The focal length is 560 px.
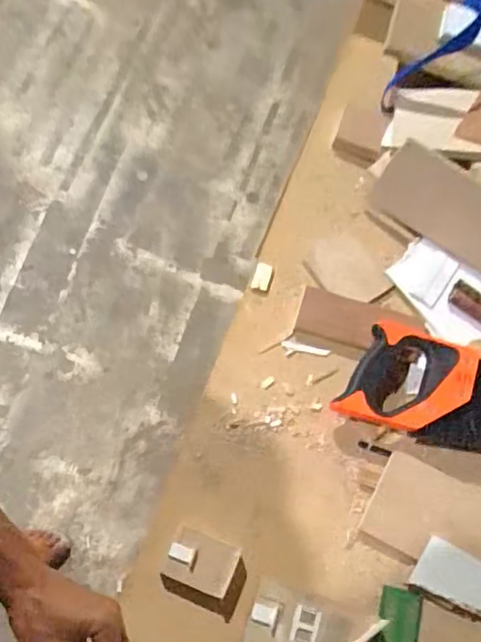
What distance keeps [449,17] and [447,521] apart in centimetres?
59.3

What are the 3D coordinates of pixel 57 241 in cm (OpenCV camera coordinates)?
(-49.4, -18.9, 151.8)

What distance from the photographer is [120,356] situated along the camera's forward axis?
4.916ft

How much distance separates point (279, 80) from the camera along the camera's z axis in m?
1.688

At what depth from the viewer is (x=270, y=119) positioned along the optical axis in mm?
1735

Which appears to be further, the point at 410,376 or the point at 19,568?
the point at 410,376

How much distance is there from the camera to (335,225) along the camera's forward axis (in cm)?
74.3

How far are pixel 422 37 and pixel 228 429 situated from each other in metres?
0.597

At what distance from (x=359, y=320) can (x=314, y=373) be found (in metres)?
0.081

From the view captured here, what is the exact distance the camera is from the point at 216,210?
1692 millimetres

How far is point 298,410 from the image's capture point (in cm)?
65.4

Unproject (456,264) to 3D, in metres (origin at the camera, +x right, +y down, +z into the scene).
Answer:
(0.253, -0.051, 0.741)

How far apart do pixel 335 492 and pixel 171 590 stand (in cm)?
21.6

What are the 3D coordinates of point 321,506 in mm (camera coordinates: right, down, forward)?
(90, 215, 610)

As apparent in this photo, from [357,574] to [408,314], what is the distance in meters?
0.311

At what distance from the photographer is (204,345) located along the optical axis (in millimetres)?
1511

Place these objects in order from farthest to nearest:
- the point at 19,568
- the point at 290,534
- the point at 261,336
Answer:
the point at 261,336
the point at 290,534
the point at 19,568

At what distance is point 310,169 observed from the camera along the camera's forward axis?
2.640ft

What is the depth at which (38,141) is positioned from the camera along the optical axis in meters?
1.678

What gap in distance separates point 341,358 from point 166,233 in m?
1.044

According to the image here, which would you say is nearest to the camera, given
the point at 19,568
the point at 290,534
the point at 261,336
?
the point at 19,568

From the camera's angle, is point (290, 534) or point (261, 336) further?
point (261, 336)

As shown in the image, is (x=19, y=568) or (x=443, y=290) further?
(x=443, y=290)
